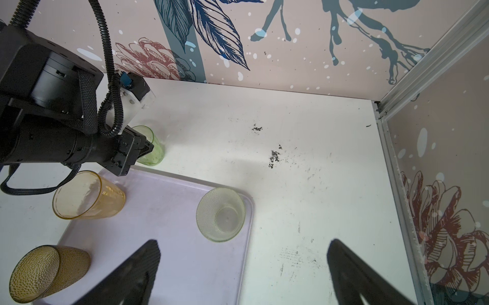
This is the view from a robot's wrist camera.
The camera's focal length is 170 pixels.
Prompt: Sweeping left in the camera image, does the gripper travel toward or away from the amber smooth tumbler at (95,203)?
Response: toward

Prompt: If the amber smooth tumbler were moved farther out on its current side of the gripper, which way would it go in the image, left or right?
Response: left

